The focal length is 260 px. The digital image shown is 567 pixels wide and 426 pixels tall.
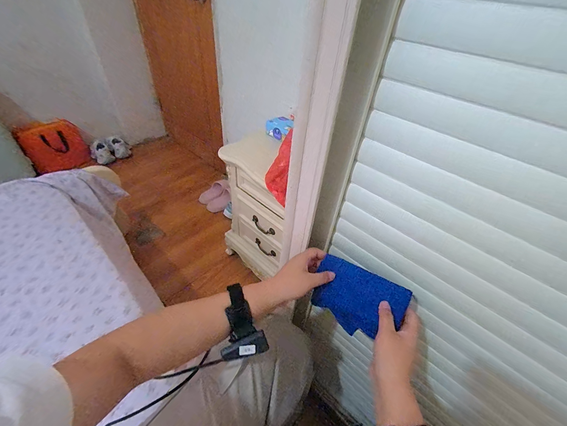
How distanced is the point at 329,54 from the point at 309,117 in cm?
8.2

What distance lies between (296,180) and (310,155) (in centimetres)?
5.8

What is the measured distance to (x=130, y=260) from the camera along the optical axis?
1.084 metres

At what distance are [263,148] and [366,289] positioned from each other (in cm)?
77.5

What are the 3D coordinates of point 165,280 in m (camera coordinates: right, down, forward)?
(-0.638, 0.367, 1.409)

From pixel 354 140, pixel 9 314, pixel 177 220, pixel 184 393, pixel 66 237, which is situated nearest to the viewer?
pixel 354 140

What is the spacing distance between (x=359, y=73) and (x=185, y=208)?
1.466 m

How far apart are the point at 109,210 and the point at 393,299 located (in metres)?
1.284

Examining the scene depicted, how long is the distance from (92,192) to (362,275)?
45.69 inches

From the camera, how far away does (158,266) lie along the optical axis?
1457 millimetres

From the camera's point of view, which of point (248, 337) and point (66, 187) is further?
point (66, 187)

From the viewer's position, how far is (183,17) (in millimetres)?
1292

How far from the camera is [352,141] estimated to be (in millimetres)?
403

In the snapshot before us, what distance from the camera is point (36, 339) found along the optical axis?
2.035 feet

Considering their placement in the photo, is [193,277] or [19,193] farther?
[193,277]

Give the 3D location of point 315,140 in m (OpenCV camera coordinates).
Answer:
(0.047, -0.105, 0.375)

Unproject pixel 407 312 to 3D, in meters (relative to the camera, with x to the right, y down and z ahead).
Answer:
(0.209, 0.167, 0.436)

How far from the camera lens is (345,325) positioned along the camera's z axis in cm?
47.3

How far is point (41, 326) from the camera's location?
638 mm

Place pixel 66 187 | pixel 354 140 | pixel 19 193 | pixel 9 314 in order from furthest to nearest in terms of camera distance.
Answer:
pixel 66 187
pixel 19 193
pixel 9 314
pixel 354 140

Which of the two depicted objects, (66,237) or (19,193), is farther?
(19,193)

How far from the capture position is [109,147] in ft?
6.034

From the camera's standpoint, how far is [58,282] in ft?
2.320
